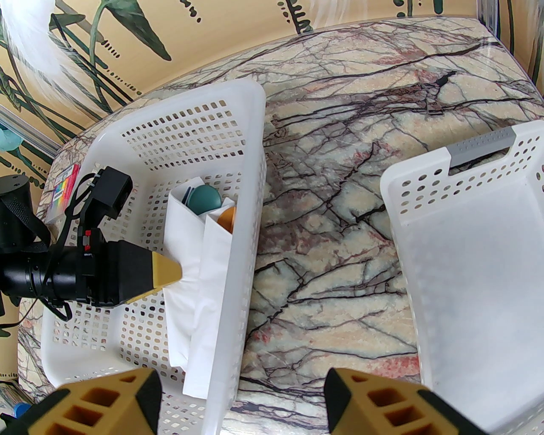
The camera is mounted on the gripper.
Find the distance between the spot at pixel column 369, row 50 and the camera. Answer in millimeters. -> 329
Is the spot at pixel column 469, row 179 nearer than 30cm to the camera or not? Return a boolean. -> True
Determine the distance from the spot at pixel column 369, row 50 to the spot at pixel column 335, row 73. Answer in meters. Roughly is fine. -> 0.07
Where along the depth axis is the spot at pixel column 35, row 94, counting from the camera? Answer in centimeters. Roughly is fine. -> 52
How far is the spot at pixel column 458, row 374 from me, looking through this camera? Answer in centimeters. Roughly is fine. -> 16
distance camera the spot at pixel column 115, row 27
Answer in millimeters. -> 401
